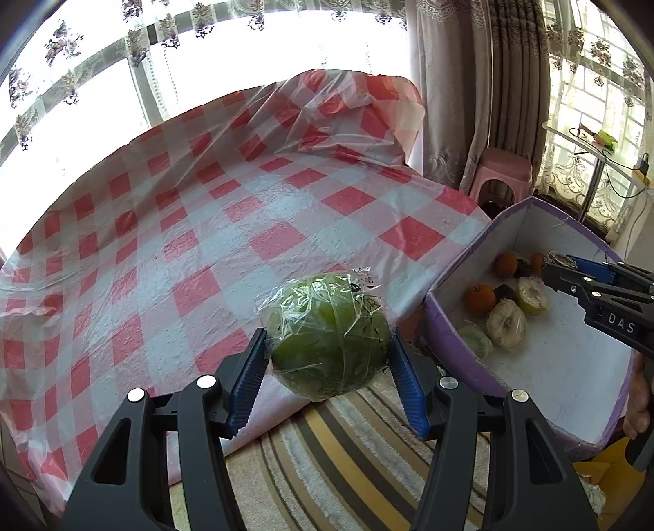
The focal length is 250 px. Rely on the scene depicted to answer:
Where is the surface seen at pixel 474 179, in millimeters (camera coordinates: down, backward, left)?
(-437, -993, -692)

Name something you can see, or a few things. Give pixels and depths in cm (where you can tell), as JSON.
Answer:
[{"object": "purple-rimmed box", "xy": [450, 323]}, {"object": "checked tablecloth", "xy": [204, 245], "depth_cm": 31.3}, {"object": "striped rug", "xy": [348, 449], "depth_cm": 13.0}, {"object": "plastic-wrapped green fruit", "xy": [331, 351], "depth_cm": 9.2}]

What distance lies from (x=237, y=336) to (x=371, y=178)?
0.296m

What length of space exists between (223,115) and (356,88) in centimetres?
36.1

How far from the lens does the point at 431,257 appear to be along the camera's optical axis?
241 millimetres

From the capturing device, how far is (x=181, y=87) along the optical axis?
455 mm

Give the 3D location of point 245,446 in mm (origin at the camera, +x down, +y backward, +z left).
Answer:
(131, -148, 62)

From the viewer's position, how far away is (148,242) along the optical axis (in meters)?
0.353

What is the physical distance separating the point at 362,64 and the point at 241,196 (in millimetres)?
754

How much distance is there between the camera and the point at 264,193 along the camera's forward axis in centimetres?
38.3

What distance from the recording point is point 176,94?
0.461 m

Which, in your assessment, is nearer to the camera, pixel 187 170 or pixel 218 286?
pixel 218 286

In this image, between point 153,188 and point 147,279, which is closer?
point 147,279

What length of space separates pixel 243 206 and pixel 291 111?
0.264 metres

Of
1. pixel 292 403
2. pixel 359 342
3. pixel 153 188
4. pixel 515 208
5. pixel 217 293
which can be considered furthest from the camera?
pixel 153 188

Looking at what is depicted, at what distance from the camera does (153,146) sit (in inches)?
17.27

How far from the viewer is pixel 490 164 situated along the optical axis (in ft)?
2.909

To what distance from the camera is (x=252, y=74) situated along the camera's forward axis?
1.761 feet
